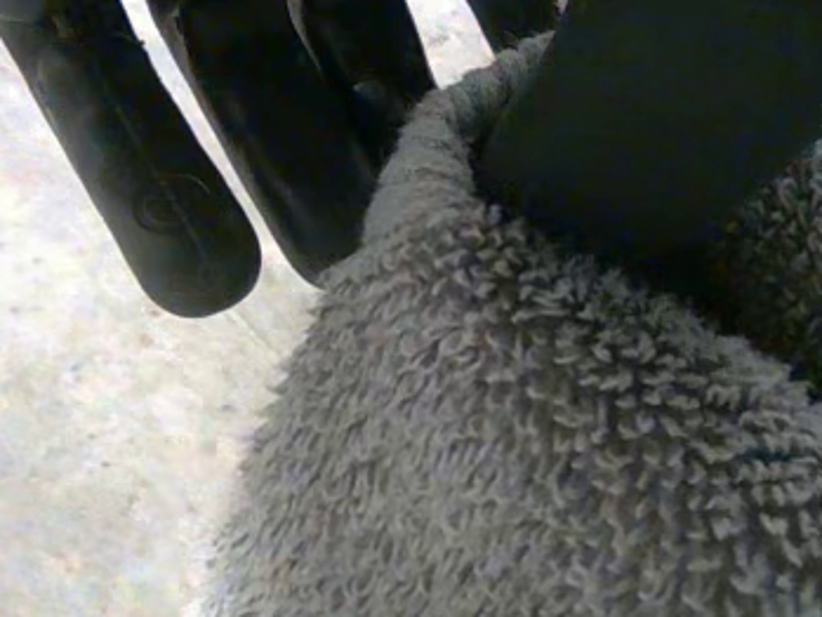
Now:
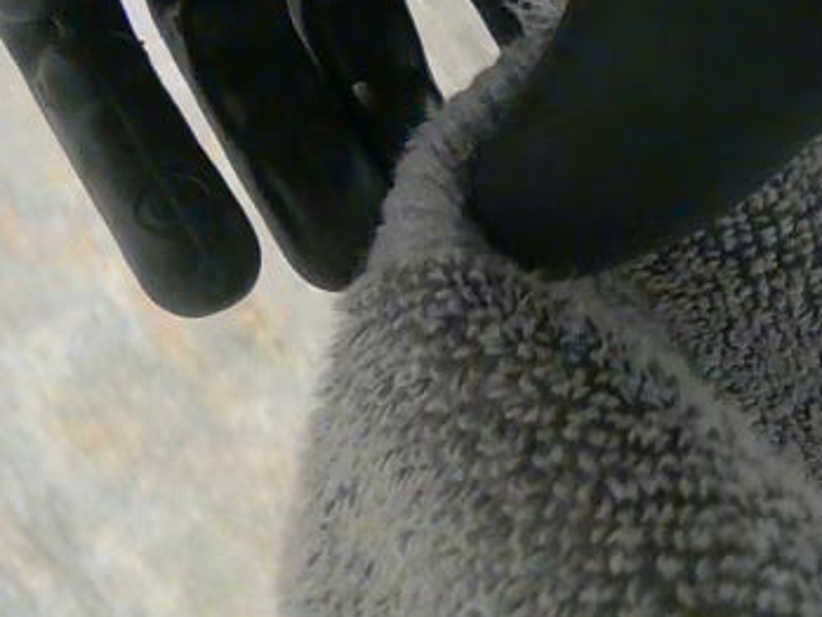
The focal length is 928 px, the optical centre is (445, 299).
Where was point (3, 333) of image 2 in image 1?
out of view
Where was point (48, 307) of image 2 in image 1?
out of view
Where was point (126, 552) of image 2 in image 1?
out of view
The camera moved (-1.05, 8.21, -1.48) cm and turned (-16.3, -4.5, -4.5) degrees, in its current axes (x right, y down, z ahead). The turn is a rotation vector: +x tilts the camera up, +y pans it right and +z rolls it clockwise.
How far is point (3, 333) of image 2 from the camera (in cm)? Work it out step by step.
Same point in image 1: out of view, so can't triangulate
Depth ~ 67.7 cm
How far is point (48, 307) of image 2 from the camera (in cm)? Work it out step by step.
Same point in image 1: out of view, so can't triangulate
Depth ~ 68.1 cm
